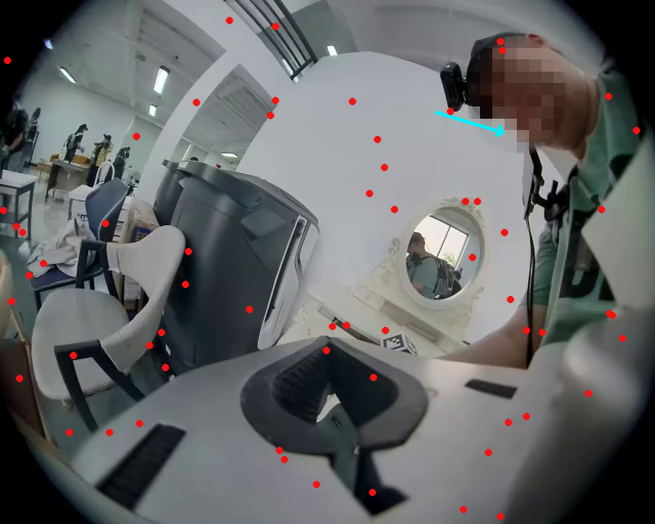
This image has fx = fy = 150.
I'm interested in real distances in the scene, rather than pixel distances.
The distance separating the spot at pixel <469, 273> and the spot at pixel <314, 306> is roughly 92.3cm.
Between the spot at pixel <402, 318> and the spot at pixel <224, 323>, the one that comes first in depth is the spot at pixel <224, 323>.
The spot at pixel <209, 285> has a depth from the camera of 42.2cm.
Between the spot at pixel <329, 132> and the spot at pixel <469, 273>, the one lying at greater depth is the spot at pixel <329, 132>.
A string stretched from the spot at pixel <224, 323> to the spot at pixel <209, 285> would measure 17.7cm.
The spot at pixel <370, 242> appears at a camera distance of 96.0cm.
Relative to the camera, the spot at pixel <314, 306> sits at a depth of 63.7cm.
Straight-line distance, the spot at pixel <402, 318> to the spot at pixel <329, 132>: 158.8cm.
